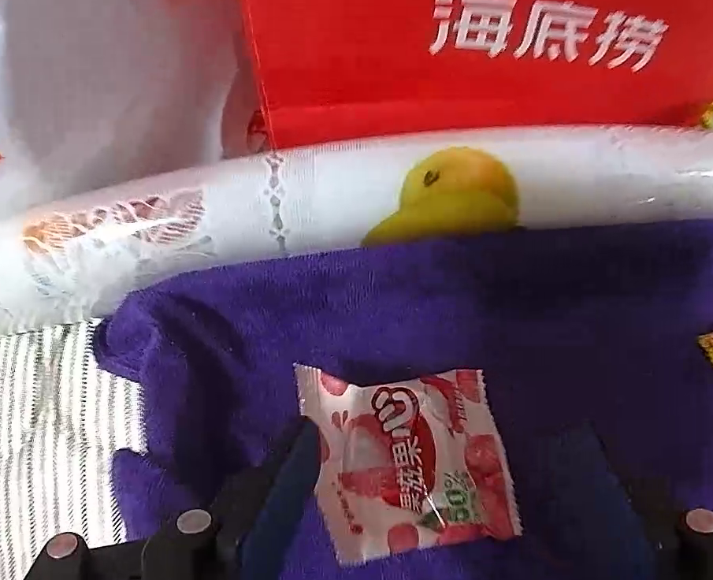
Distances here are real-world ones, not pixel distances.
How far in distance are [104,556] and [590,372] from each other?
17.9 cm

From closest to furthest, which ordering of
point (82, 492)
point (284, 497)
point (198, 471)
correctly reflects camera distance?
point (284, 497) → point (198, 471) → point (82, 492)

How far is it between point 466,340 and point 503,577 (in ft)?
0.300

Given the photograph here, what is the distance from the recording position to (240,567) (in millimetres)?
69

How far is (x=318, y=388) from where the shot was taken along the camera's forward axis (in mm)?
157

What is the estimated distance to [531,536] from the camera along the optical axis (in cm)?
14.9

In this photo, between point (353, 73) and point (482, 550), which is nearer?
point (482, 550)

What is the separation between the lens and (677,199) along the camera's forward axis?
162 mm

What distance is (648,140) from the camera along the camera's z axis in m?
0.158

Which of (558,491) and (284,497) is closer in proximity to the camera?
(284,497)

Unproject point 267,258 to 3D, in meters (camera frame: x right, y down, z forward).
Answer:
(-0.031, -0.011, 0.165)

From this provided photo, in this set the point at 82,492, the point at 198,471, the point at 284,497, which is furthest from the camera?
the point at 82,492

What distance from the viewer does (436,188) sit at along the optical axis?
0.497 feet

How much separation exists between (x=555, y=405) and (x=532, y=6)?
0.498ft

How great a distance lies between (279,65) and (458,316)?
0.118m

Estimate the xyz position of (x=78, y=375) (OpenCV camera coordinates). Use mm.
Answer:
(-127, 36, 191)

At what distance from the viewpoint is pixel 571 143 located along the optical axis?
15.5 centimetres

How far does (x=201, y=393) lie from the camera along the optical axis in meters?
0.158

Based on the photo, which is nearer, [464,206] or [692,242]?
[464,206]

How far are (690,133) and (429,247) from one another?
0.125 metres

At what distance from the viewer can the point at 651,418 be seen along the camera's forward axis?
0.547ft

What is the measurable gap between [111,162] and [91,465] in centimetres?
12.0

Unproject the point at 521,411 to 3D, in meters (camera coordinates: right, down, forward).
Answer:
(0.062, 0.047, 0.173)
